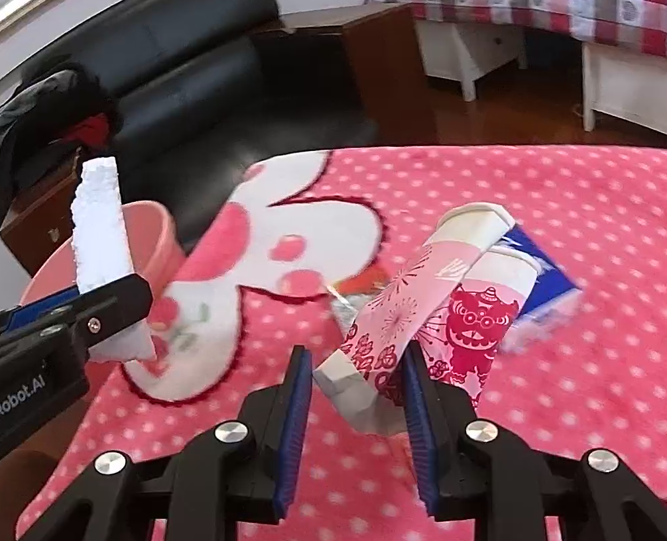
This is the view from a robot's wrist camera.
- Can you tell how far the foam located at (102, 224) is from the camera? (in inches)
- 6.5 in
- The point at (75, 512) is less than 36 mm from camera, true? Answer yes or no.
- no
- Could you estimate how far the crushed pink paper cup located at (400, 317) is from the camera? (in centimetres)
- 12.2 cm
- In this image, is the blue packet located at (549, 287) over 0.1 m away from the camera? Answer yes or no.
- yes
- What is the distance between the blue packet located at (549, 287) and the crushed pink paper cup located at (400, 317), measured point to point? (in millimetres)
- 125 mm
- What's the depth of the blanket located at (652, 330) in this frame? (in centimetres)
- 18.3 cm
